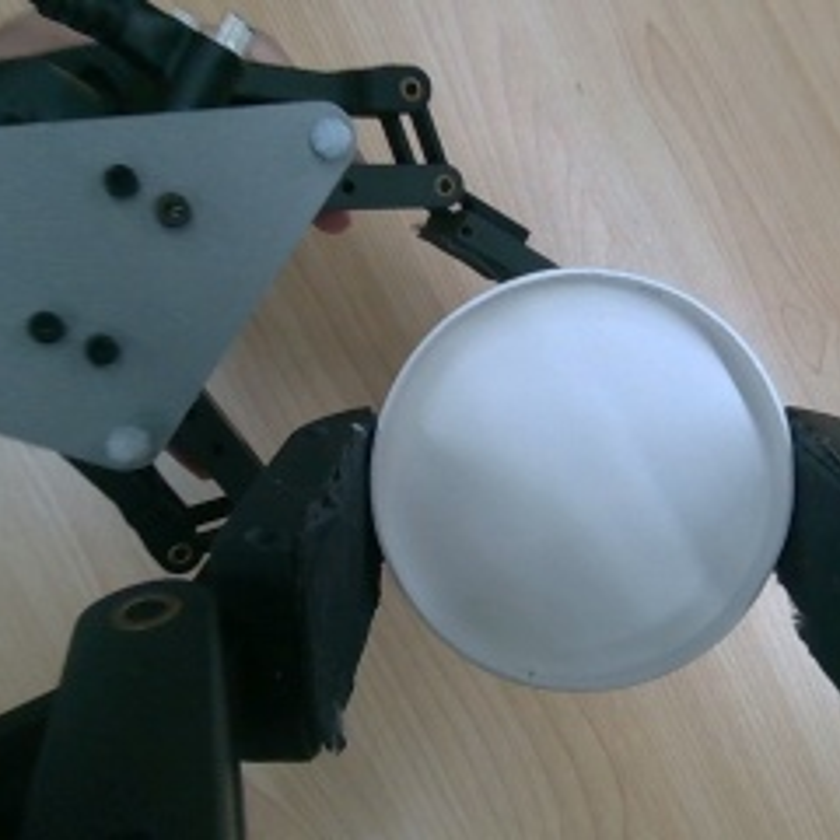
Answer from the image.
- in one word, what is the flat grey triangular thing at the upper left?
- plate
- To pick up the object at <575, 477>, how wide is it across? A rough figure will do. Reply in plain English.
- From the image, the width of the object at <575, 477> is estimated at 5 centimetres.
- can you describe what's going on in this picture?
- a round white object, like a lid or the end of a cup or container, sits between two black gripper jaws above a light wood-grain surface. on the left there's another black gripper with a grey triangular metal plate, and one of its fingers reaches toward the white object. bits of a person's hand show behind that second gripper.
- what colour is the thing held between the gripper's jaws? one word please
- white
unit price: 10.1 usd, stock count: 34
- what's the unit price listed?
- the unit price is 10.1 usd.
